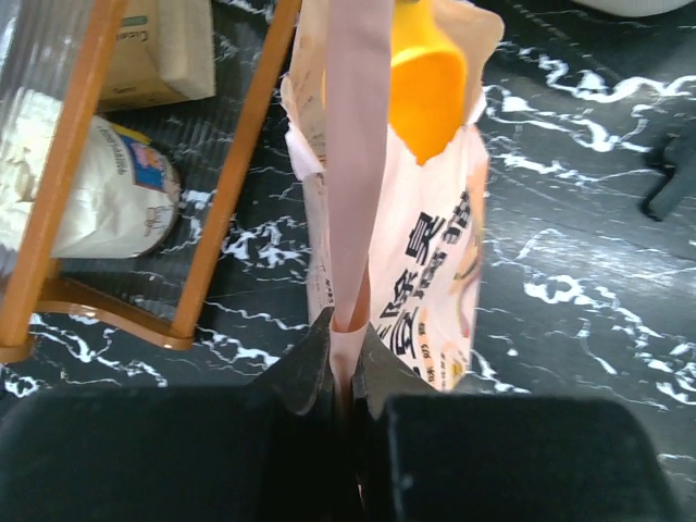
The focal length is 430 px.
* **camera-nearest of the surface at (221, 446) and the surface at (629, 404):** The surface at (221, 446).
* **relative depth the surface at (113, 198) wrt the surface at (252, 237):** -3.7 inches.
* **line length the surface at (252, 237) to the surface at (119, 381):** 8.3 inches.
